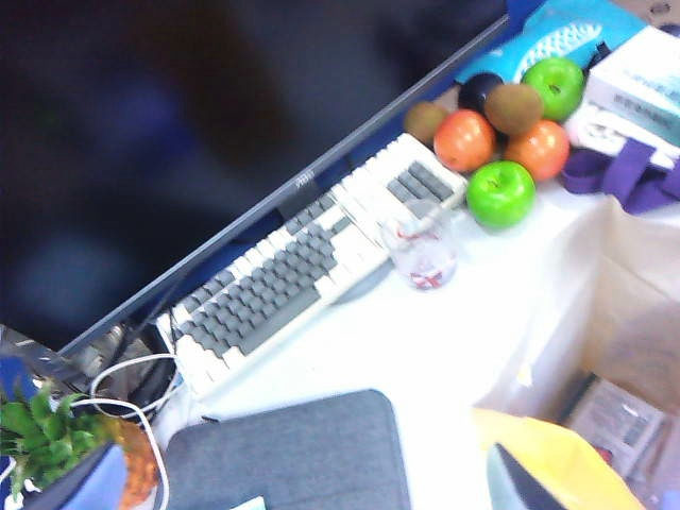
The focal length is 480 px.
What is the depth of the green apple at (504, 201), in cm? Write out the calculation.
Actual span ≈ 7.8 cm
Edge pixels: (486, 165), (515, 222)
Apparent span = √((515 − 486)² + (222 − 165)²) = 64 px
Depth = focal length × actual span / apparent span = 480 × 7.8 / 64 = 58.5 cm
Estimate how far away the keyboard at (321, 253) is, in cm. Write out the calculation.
Actual span ≈ 43.0 cm
Edge pixels: (177, 362), (440, 164)
Apparent span = √((440 − 177)² + (362 − 164)²) = 329 px
Depth = focal length × actual span / apparent span = 480 × 43.0 / 329 = 62.7 cm
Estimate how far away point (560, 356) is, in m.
0.37
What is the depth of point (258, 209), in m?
0.52
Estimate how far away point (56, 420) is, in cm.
46.4
